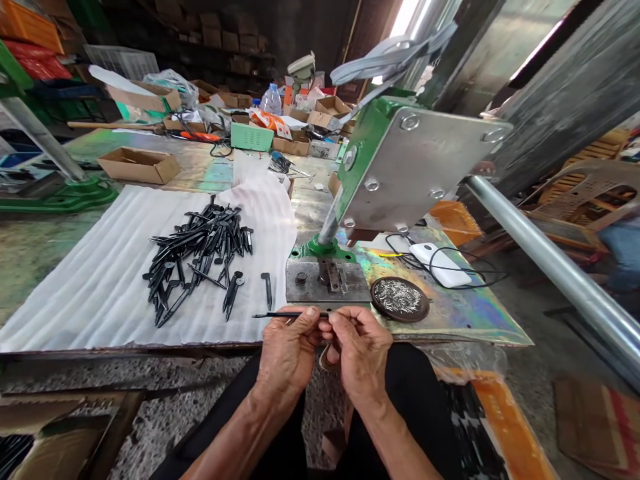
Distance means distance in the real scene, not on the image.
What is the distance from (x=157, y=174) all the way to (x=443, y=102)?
0.673 m

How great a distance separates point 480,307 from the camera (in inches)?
18.92

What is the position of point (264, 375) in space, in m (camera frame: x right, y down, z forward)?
(-0.054, 0.173, 0.197)

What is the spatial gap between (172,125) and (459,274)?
3.962 ft

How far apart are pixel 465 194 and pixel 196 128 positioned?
165.6cm

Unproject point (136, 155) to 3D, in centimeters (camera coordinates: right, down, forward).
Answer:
(-52.5, -32.0, 56.3)

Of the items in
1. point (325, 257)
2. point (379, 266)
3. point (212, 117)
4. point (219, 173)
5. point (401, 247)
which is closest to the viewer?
point (325, 257)

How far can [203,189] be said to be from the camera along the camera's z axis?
591 mm

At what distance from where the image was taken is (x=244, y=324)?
333 millimetres

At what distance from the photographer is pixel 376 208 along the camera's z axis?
0.197 m

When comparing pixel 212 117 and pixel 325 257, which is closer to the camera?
pixel 325 257

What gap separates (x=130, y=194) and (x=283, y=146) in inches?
24.50

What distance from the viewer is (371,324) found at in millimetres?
242

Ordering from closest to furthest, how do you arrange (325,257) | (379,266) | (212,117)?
(325,257)
(379,266)
(212,117)

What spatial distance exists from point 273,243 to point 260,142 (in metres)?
0.662

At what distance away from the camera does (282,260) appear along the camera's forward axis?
44.5 centimetres

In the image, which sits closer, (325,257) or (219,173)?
(325,257)

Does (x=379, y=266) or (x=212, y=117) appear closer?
(x=379, y=266)

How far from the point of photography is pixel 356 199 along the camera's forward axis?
7.25 inches

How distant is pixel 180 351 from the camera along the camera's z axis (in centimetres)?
42.8

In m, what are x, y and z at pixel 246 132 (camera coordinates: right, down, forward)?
(-0.284, -0.546, 0.788)

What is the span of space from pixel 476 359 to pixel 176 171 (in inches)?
47.84

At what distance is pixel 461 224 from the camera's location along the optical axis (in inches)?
54.50
